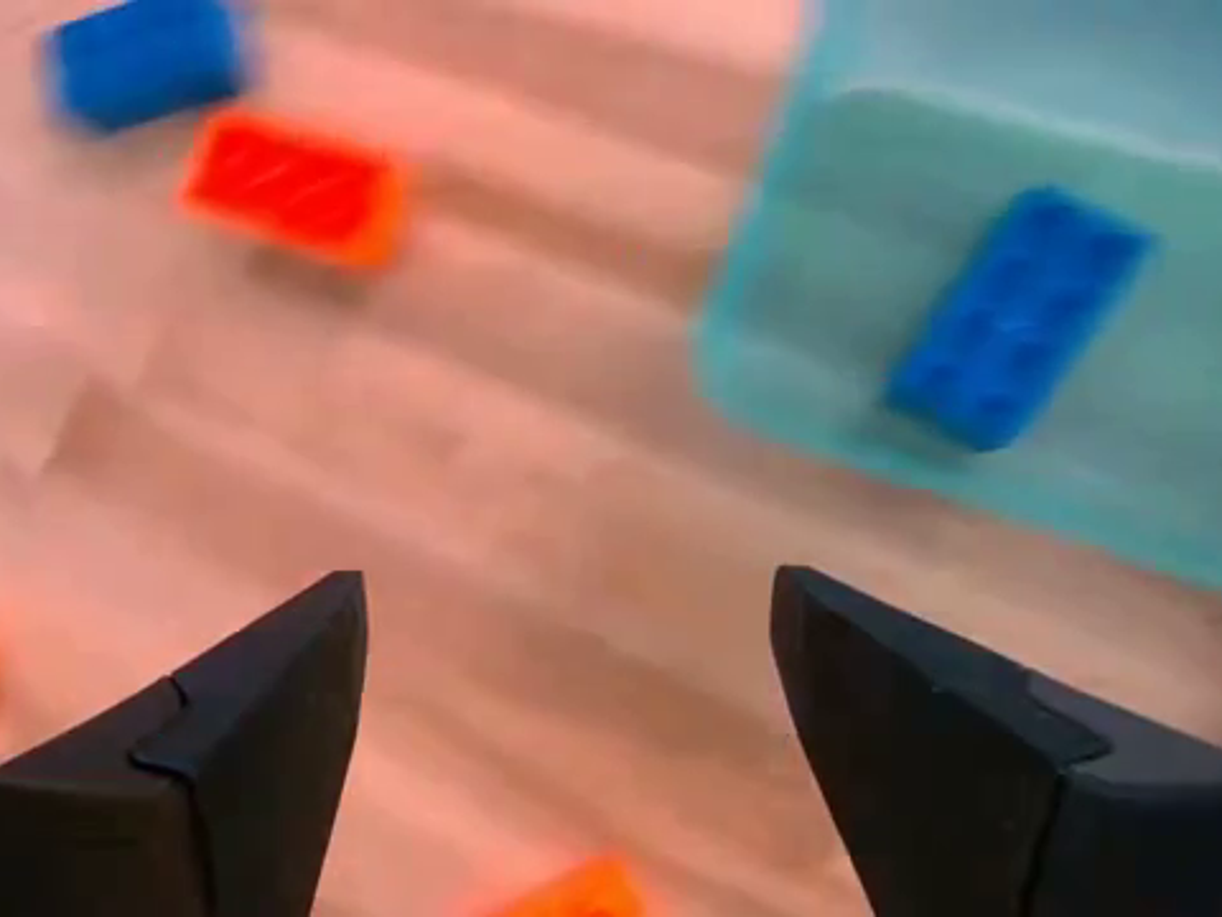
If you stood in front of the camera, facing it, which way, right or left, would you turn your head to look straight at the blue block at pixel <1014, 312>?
Left
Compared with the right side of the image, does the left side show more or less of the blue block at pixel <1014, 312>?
Less
